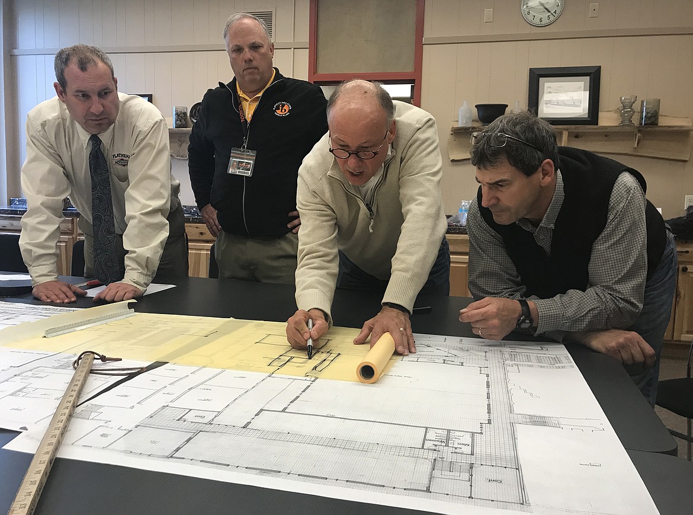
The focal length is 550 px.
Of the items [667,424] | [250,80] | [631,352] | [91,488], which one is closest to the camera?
[91,488]

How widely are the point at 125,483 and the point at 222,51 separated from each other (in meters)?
4.53

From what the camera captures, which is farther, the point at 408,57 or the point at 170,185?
the point at 408,57

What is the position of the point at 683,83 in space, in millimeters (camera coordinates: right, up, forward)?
(2409, 1239, 3902)

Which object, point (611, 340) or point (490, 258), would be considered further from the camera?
point (490, 258)

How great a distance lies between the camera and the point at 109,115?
72.2 inches

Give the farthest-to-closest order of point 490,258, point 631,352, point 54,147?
point 54,147
point 490,258
point 631,352

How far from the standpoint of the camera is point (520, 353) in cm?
118

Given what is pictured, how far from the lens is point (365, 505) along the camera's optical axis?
60 cm

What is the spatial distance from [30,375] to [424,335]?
0.83m

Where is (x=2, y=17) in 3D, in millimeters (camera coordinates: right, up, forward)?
(-3108, 2164, 4930)

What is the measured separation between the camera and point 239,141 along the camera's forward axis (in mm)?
2297

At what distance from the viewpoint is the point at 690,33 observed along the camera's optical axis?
383cm

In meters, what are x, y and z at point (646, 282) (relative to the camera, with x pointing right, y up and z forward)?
(0.80, -0.07, 1.46)

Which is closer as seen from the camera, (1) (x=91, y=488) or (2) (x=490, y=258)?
(1) (x=91, y=488)

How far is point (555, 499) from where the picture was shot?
61 cm

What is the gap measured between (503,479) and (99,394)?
64 cm

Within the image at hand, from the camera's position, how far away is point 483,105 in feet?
13.1

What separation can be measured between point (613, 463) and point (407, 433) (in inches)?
10.4

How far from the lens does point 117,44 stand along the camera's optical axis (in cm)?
486

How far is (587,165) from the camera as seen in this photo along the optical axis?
141 cm

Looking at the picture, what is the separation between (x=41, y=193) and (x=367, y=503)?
1776mm

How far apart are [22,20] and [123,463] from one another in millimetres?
5642
